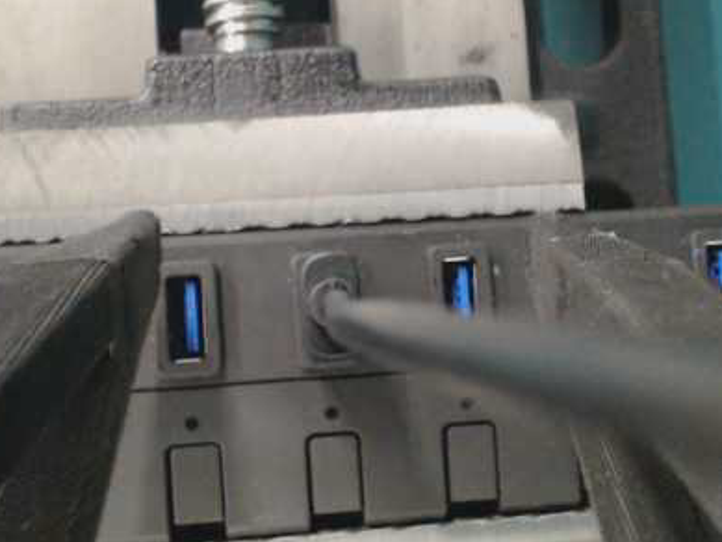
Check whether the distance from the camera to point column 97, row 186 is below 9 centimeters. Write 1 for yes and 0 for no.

0

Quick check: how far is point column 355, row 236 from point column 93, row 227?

About 3.9 centimeters.

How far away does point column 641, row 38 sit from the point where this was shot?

It's roughly 23.4 centimeters from the lens.

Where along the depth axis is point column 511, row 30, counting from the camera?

Close to 21.2 centimeters.

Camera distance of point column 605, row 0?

24.3 centimeters from the camera.

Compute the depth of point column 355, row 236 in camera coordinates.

Approximately 18.2 centimeters.

